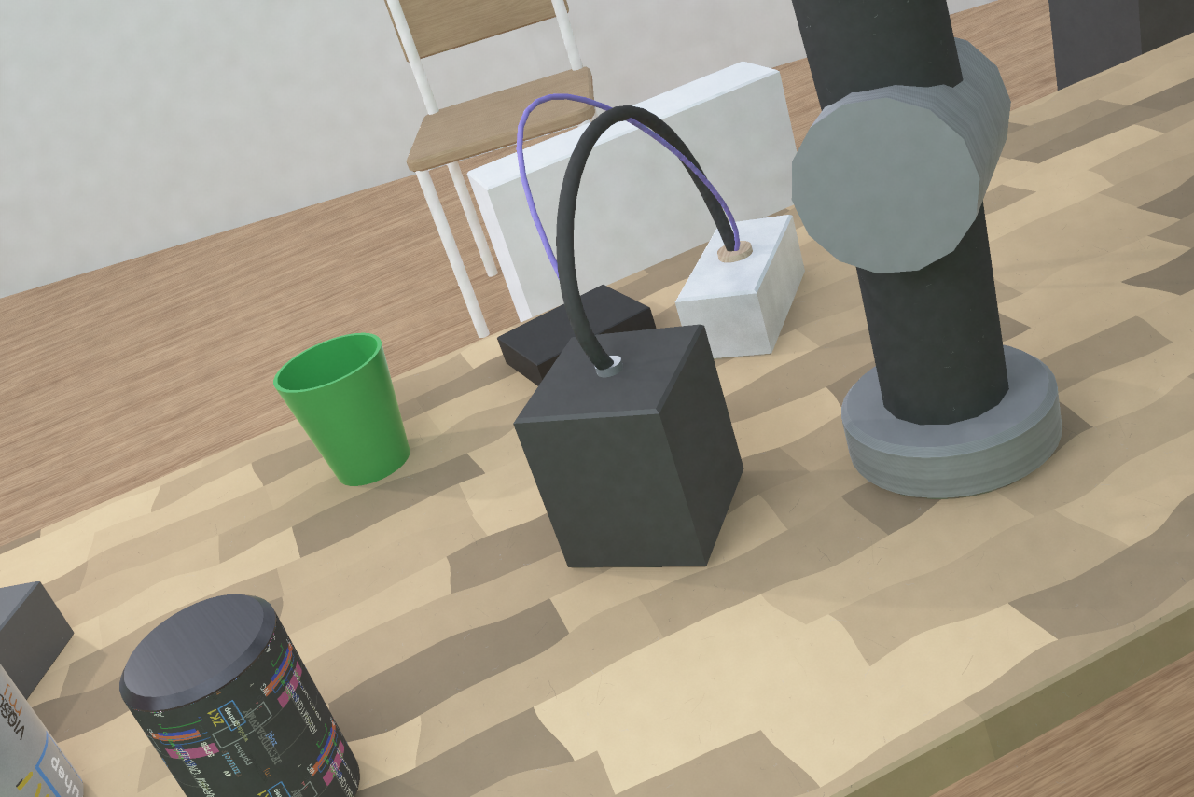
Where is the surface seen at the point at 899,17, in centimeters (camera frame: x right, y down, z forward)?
(13.9, -17.4, 53.1)

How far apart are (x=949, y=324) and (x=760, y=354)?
0.776ft

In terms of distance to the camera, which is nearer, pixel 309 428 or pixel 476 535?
pixel 476 535

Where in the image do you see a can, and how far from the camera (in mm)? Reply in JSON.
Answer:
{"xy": [236, 706], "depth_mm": 504}

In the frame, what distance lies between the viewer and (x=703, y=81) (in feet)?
6.935

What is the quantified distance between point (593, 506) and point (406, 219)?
3.275m

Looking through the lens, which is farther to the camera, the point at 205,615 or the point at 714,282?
the point at 714,282

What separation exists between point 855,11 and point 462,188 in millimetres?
2552

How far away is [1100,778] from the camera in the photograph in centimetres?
128.1

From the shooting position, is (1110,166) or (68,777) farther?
(1110,166)

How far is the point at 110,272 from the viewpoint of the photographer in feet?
14.078

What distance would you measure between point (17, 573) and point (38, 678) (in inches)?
6.64

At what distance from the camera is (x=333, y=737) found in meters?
0.556

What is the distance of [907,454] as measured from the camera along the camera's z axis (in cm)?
62.6

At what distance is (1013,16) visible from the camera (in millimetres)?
3780

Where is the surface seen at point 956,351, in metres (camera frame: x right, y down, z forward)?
(0.190, -0.025, 0.612)

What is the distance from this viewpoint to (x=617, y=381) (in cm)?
63.4

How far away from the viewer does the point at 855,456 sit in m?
0.666
